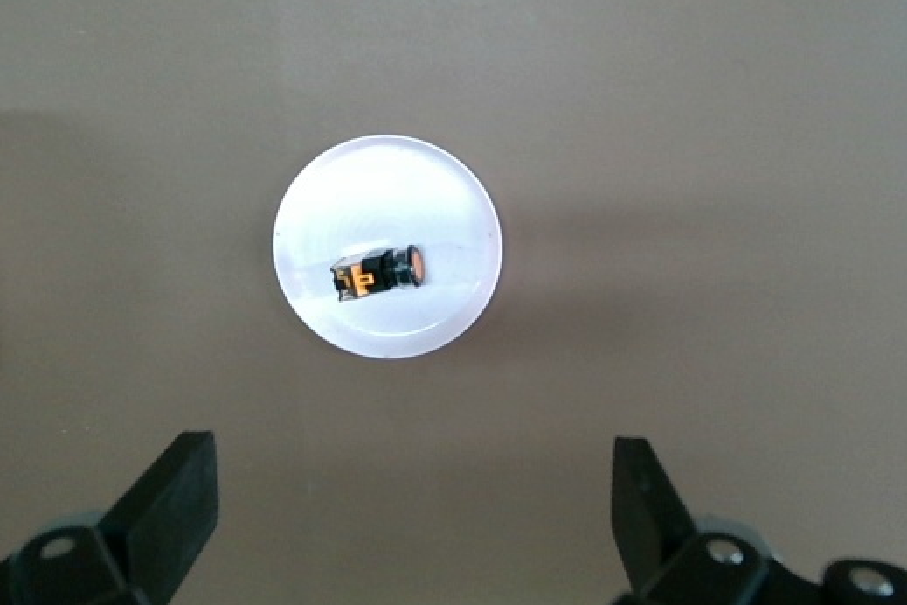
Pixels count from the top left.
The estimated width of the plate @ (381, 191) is 185mm.
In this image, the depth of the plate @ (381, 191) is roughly 556mm.
